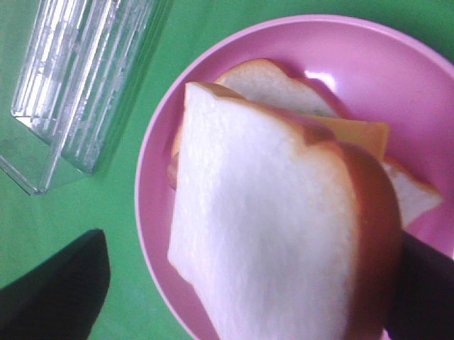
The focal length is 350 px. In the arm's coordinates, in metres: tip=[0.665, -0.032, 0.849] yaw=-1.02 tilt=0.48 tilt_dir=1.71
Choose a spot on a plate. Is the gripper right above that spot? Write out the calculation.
Plate: at (388, 78)
Where the gripper would land: (301, 179)
Gap right in the image ≈ 0.044 m
Gap up in the image ≈ 0.060 m
Image right, in the arm's axes = (cos(yaw), sin(yaw)) = (cos(-1.02), sin(-1.02)) = (0.523, -0.852)
Image up, in the arm's axes = (-sin(yaw), cos(yaw)) = (0.852, 0.523)
Move = gap right × image right + gap up × image up = 0.044 × (0.523, -0.852) + 0.060 × (0.852, 0.523) = (0.074, -0.006) m
Goal = tip + move = (0.665, -0.032) + (0.074, -0.006) = (0.739, -0.038) m
Length of the move = √(0.074² + (-0.006)²) = 0.074 m
Lined up (within 0.02 m)? 0.074 ≥ 0.02, so no
